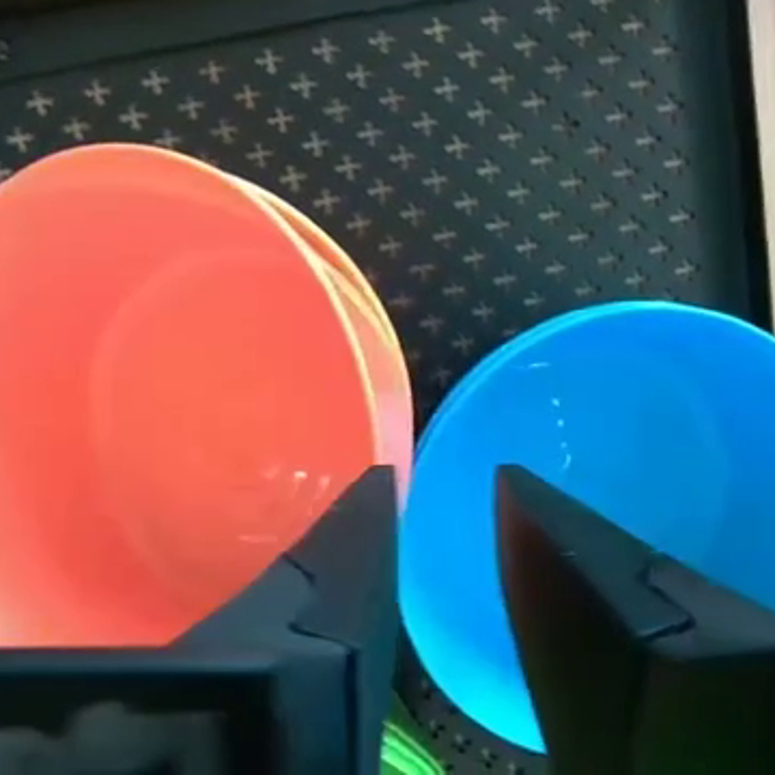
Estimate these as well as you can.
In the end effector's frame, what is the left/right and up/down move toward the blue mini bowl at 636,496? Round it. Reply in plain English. The alignment correction needed for the blue mini bowl at 636,496 in the end effector's frame is 6 centimeters right and 5 centimeters down.
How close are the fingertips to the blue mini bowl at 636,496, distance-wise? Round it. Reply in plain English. The distance separating the blue mini bowl at 636,496 from the fingertips is 13 centimeters.
